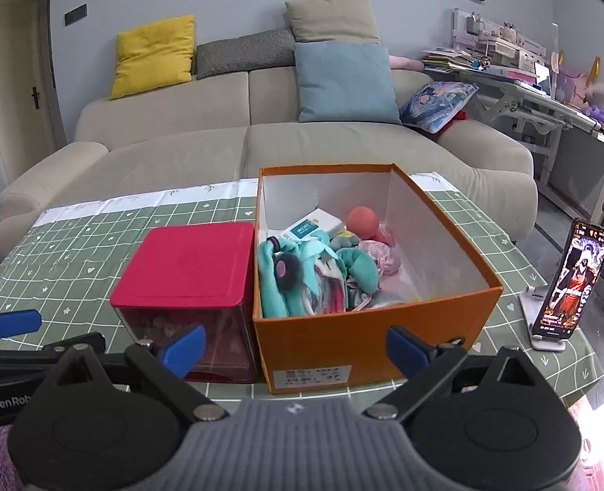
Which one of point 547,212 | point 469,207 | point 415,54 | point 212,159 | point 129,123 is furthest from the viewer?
point 547,212

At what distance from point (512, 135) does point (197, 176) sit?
180.8 cm

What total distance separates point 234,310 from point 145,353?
0.126m

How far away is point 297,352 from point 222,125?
122.4 centimetres

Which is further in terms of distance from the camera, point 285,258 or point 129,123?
point 129,123

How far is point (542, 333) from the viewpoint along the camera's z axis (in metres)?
0.265

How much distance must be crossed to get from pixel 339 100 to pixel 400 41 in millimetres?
652

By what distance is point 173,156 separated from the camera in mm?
857

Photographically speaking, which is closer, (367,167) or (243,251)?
(243,251)

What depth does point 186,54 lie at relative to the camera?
1.129 metres

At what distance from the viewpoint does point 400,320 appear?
0.205 meters

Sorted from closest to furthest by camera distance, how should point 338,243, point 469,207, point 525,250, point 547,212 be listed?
point 338,243 → point 469,207 → point 525,250 → point 547,212

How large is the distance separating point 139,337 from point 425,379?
248 mm

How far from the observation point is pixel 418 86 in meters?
1.210

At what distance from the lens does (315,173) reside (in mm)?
433

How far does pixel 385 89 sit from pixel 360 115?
188 mm

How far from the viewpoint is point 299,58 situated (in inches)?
43.83

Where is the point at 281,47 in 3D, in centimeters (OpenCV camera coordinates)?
(-9.2, -92.1, 114.7)

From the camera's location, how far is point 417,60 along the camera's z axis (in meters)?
1.300

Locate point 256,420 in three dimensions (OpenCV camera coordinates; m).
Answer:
(-0.010, 0.038, 0.055)

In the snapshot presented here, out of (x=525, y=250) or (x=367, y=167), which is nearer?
(x=367, y=167)

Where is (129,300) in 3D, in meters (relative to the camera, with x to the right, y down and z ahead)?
(-0.136, 0.042, 0.202)

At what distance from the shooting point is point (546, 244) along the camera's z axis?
1.106 m
